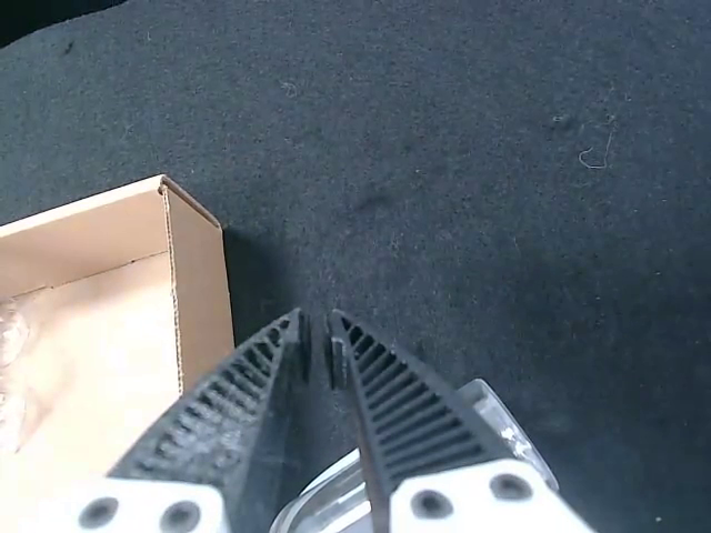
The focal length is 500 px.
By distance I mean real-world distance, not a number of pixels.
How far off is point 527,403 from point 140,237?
0.191 meters

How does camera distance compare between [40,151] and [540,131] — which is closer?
[540,131]

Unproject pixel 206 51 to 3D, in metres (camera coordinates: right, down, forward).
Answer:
(-0.090, -0.132, 0.318)

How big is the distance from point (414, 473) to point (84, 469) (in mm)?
209

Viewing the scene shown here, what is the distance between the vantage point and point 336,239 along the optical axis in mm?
254

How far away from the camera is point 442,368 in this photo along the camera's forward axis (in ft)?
0.727

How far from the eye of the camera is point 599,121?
0.241 meters

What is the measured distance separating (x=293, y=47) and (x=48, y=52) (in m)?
0.194

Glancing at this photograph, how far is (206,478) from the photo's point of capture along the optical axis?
8.1 centimetres

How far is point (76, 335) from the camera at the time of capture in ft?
0.849

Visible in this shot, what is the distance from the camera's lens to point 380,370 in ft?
0.358

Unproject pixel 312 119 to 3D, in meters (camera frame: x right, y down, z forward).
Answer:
(-0.020, -0.080, 0.282)

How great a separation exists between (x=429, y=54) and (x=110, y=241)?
0.631ft

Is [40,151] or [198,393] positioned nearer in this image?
[198,393]

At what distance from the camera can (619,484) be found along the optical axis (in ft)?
0.622

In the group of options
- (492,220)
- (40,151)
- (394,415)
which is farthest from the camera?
(40,151)

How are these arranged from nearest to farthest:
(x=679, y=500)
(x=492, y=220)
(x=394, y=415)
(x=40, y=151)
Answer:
(x=394, y=415) → (x=679, y=500) → (x=492, y=220) → (x=40, y=151)

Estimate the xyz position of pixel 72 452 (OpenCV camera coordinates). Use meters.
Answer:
(-0.129, 0.090, 0.237)

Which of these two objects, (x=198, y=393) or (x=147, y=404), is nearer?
(x=198, y=393)

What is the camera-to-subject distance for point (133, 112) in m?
0.315

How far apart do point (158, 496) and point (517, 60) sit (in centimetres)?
26.1

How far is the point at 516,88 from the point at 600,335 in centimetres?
13.0

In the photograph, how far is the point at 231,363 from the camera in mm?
108
